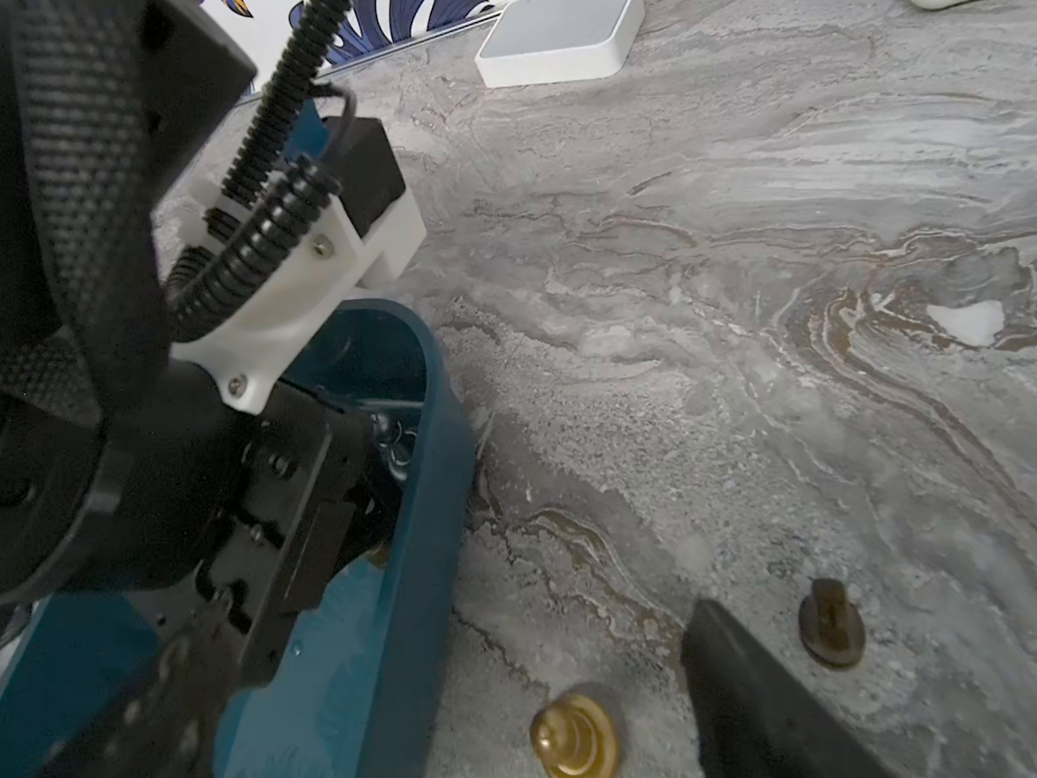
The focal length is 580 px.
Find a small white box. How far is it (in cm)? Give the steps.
Position in the image: (560, 35)
Endpoints: (479, 51), (640, 21)
Span in pixels = √((640 − 479)² + (51 − 21)²) = 164 px
Real span ≈ 11.3 cm
Distance = focal length × real span ÷ span in pixels = 580 × 11.3 ÷ 164 = 40.0 cm
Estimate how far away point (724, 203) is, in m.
0.289
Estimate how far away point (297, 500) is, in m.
0.155
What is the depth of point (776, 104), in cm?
31.1
